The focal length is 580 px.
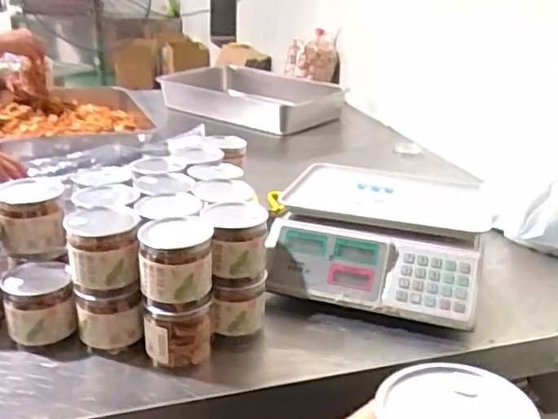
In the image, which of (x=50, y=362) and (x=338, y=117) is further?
(x=338, y=117)

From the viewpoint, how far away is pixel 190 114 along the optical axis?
1905 mm

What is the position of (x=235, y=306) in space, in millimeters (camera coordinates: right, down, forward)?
(-56, 127, 768)

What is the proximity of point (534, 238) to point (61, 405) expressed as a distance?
32.69 inches

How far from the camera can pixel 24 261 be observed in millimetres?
804

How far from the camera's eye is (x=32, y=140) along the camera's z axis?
1298 millimetres

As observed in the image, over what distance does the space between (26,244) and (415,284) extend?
53.5 cm

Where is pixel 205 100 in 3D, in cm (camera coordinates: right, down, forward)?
(-22.7, -33.8, 183.3)

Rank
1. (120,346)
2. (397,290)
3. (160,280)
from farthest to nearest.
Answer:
(397,290), (120,346), (160,280)

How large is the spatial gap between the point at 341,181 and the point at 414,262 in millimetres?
257

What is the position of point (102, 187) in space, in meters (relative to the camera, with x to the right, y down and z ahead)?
(-0.248, -0.032, 0.836)

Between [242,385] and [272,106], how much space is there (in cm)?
110.7

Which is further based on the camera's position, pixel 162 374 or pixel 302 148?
pixel 302 148

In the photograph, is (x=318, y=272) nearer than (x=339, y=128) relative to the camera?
Yes

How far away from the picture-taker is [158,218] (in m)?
0.75

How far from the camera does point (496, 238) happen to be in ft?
3.67

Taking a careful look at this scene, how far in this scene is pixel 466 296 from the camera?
2.632 ft

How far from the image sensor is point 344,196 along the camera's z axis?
3.453 ft

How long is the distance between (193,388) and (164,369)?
0.05 m

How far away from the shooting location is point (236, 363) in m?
0.76

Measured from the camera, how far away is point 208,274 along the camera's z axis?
0.69 meters

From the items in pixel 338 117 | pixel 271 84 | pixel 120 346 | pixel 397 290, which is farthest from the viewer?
pixel 271 84

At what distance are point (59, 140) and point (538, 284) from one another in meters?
1.02
